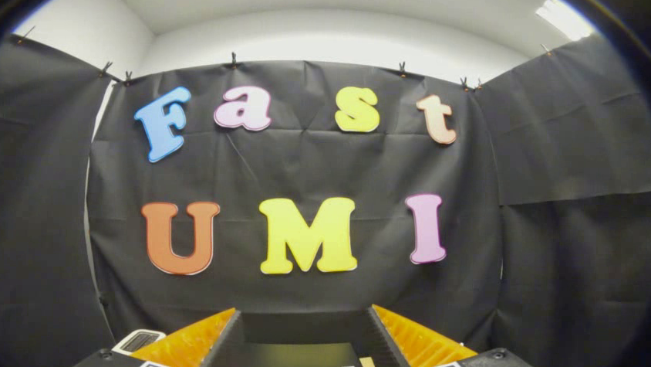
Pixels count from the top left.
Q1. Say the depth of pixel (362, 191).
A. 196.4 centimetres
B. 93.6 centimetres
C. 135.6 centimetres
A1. B.

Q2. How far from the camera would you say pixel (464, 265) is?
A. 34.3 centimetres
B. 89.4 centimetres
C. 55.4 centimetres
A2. B.

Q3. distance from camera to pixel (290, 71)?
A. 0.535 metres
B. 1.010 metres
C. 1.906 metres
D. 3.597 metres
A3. B.

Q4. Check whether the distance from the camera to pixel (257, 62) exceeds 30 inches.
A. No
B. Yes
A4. B.

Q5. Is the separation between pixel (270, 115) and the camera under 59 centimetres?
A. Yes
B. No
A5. B.

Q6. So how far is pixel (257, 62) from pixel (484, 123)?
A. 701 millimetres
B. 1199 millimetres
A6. B.

